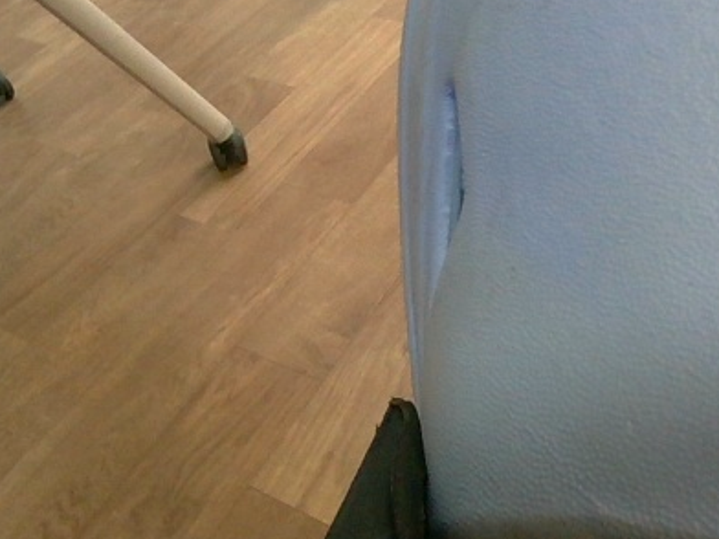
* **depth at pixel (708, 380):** 0.060 m
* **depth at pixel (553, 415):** 0.066 m
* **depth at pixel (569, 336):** 0.067 m
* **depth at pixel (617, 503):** 0.064 m
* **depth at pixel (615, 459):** 0.063 m
